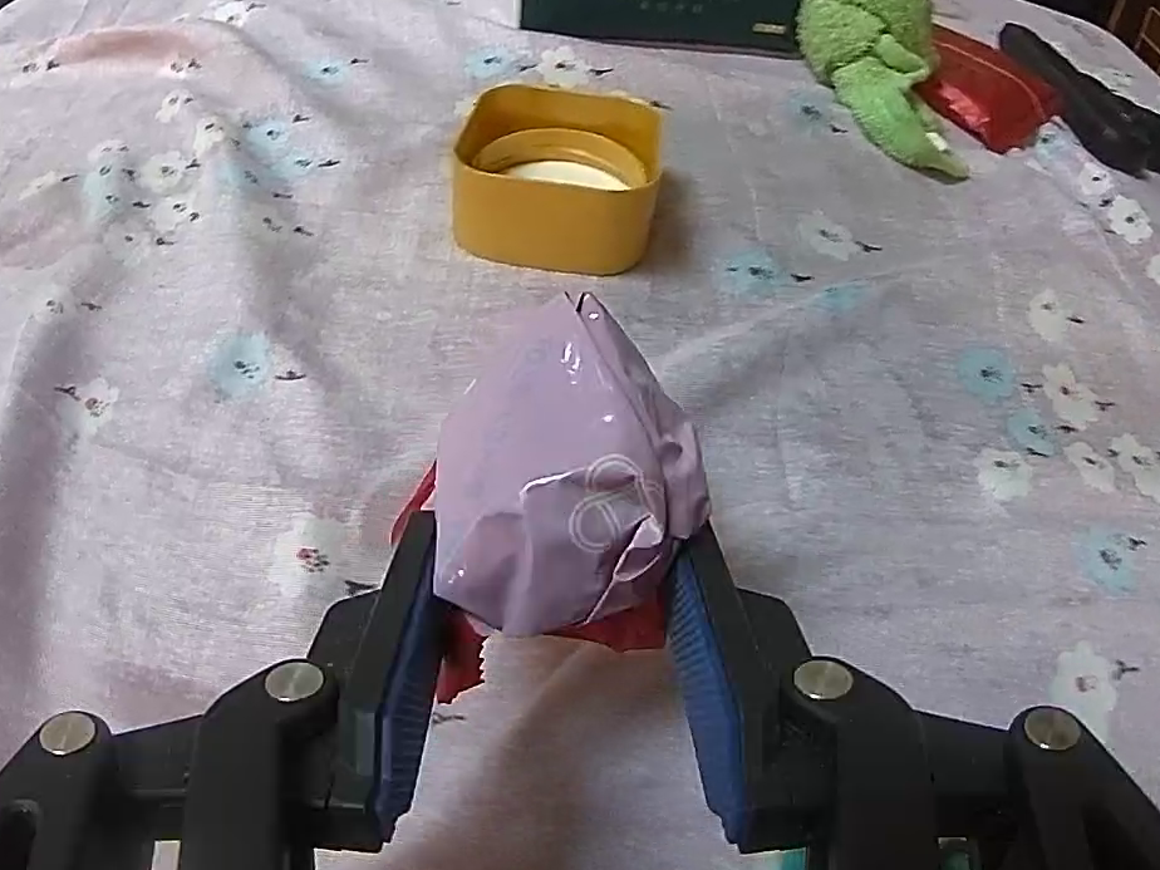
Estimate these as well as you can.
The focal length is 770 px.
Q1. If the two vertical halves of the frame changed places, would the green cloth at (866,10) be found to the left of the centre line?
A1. Yes

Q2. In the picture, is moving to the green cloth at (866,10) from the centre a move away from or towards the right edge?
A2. Towards

